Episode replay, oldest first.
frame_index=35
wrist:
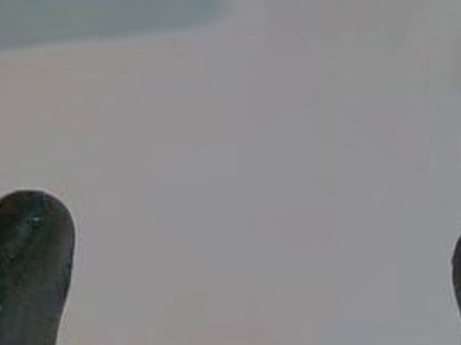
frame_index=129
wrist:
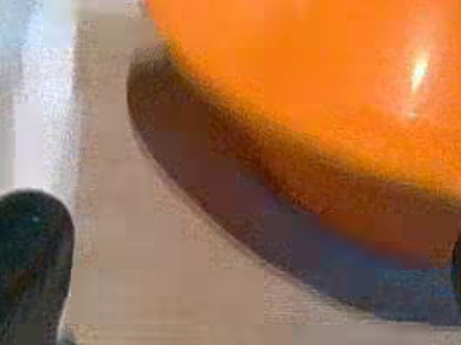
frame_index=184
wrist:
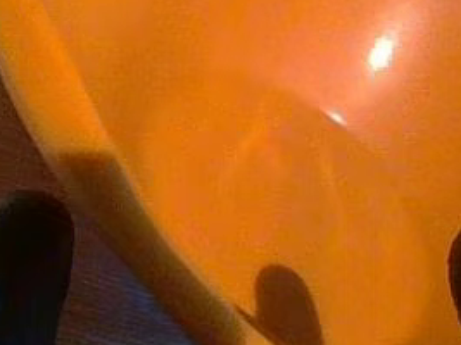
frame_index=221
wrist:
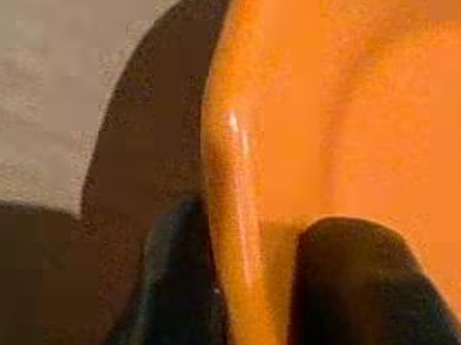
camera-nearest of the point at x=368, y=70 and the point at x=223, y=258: the point at x=223, y=258
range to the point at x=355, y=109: 12 centimetres
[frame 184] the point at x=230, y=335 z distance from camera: 8 centimetres
